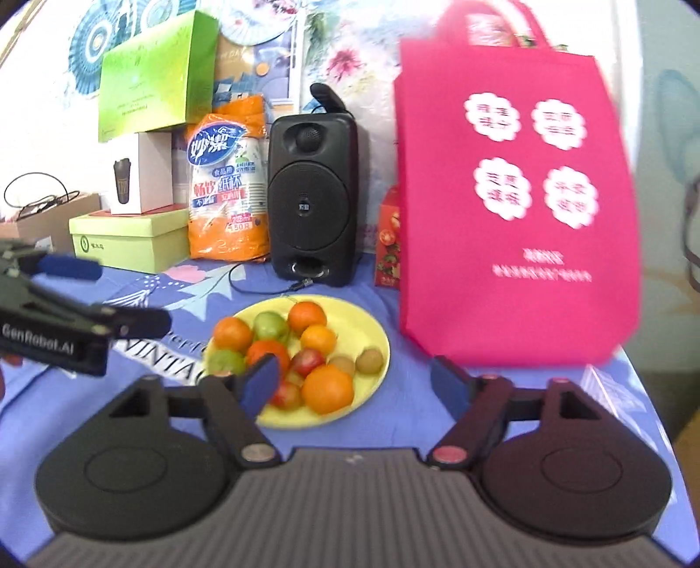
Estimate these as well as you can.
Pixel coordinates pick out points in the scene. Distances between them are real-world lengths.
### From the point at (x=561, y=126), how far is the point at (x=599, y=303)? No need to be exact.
0.22 meters.

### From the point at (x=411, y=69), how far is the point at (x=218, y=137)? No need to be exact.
0.31 meters.

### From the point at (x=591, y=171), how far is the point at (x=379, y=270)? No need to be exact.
0.31 meters.

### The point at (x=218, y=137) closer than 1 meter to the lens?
Yes.

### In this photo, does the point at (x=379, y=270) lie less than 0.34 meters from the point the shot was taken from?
No.

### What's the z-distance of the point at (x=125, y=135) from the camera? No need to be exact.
0.44 meters.

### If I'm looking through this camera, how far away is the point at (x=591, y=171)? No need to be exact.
0.30 meters.

